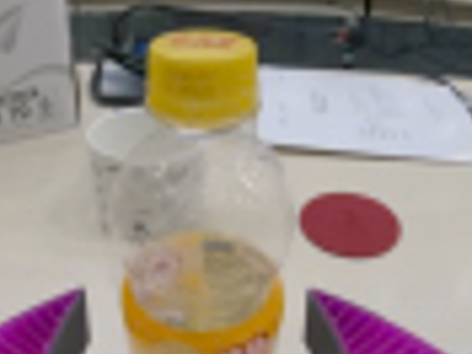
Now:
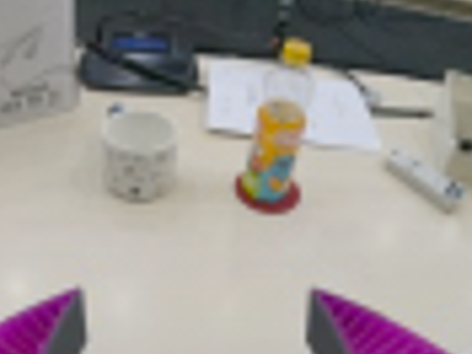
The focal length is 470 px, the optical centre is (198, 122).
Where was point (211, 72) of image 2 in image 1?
[261, 78]
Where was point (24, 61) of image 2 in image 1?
out of view
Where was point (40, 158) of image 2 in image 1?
[16, 185]
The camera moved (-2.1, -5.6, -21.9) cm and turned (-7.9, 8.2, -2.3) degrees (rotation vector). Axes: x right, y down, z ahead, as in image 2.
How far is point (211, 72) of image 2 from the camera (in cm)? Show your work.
In image 1: (261, 78)
Lens distortion: small
Without the rotation = (261, 78) rotated by (7.9, -8.2, 2.3) degrees = (197, 13)
Parallax in y = 13 - 72 = -59 px
Pixels from centre = 13 - 122 = -109 px
Depth = (focal length * move down - pixels from centre * move ahead) / parallax = (470 * (-5.6) - (-109) * (-21.9)) / (-59) = (-2632 - 2387.1) / (-59) = -5019.1 / (-59) = 85.1 cm
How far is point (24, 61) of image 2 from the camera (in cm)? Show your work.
In image 1: out of view, so can't triangulate
Estimated depth: about 64.1 cm
